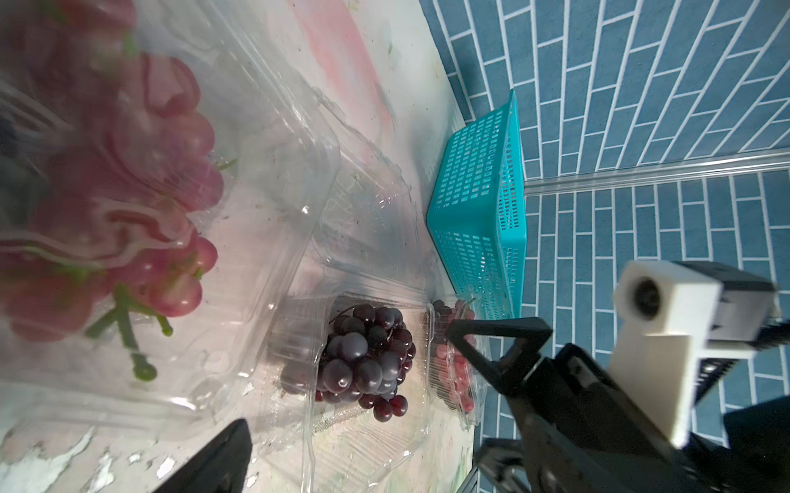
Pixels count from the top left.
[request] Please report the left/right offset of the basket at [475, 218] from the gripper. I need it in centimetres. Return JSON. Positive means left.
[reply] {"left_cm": -11.1}
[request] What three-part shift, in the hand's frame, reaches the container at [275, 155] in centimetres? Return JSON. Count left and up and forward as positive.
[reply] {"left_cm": 7.6, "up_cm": 6.4, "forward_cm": 13.6}
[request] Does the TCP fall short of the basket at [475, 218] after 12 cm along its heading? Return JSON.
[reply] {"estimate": true}
